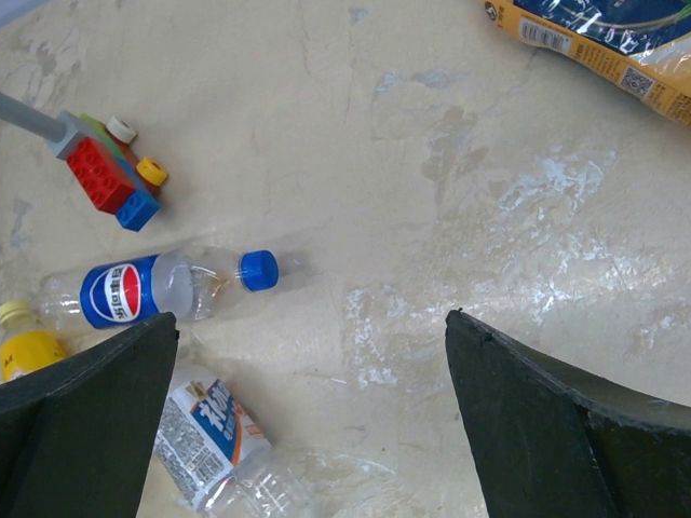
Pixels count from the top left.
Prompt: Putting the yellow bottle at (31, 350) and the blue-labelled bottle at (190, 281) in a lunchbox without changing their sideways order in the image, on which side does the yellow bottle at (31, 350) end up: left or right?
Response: left

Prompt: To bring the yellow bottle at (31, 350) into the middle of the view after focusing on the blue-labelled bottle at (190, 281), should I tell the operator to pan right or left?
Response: left

